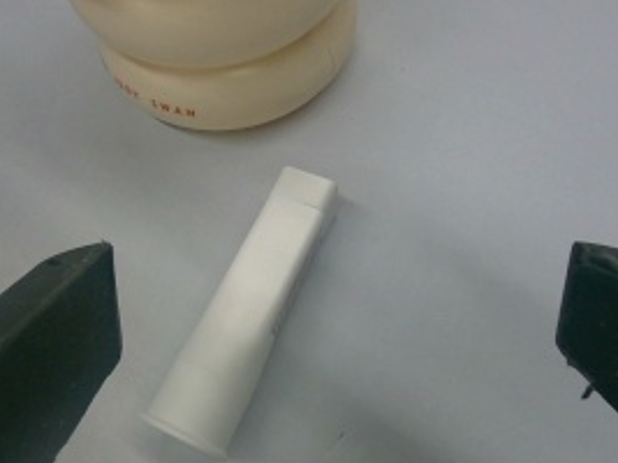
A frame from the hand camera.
From the viewpoint of this photo, the white tube near (x=251, y=304) is 142 mm away.
Point (x=491, y=350) sits 153 mm from the camera.
The distance of point (x=123, y=17) from the white tube near (x=251, y=304) is about 91 mm.
By my estimate, point (x=568, y=42) is 207 mm from the camera.
Checking point (x=123, y=17) against point (x=98, y=223), the farther from the camera turns out to be point (x=98, y=223).
The distance separating point (x=466, y=38) and point (x=3, y=313) is roughly 203 mm.
